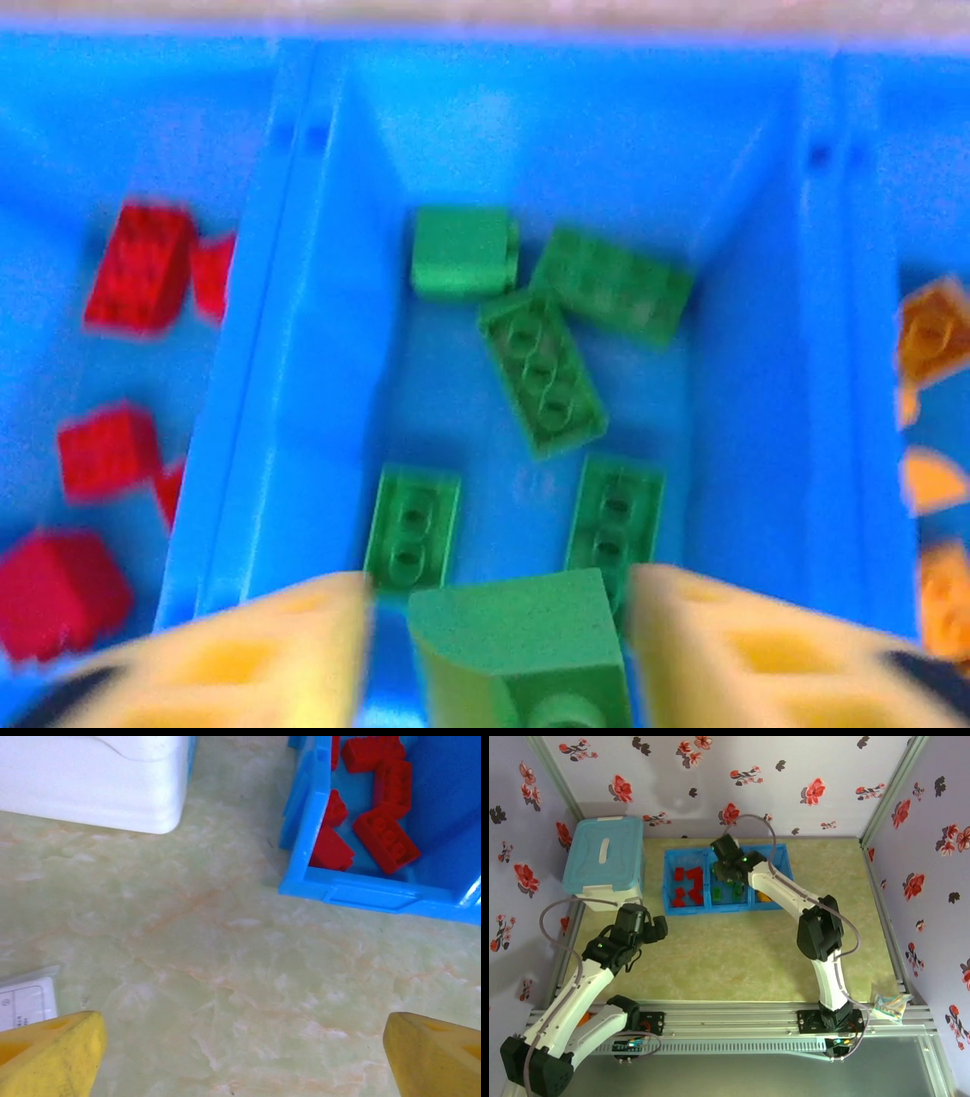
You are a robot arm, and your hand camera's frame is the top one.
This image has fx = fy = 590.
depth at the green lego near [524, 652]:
3 in
